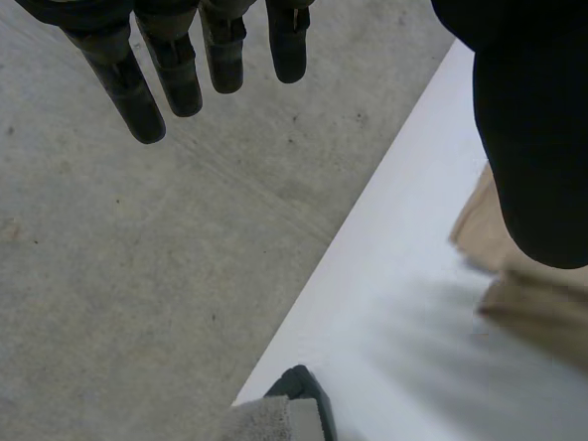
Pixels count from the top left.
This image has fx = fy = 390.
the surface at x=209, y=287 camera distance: 614 mm
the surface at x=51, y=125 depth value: 566 mm
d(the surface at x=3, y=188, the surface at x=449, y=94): 657 mm
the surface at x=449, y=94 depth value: 582 mm
